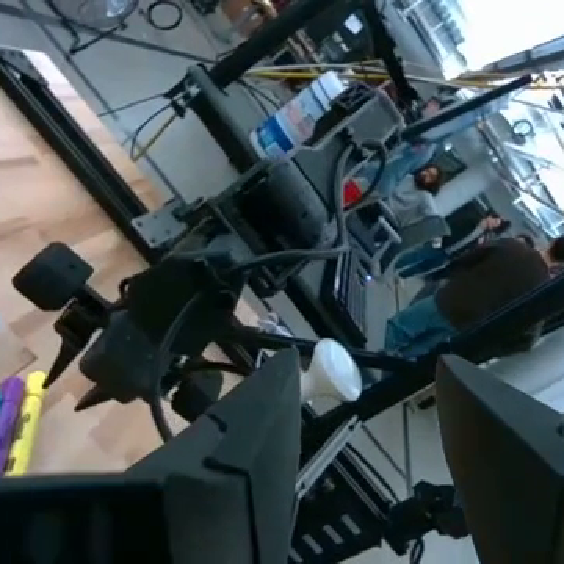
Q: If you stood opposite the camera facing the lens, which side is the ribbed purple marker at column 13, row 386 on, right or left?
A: Right.
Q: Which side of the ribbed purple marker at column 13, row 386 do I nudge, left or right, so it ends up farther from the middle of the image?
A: Right.
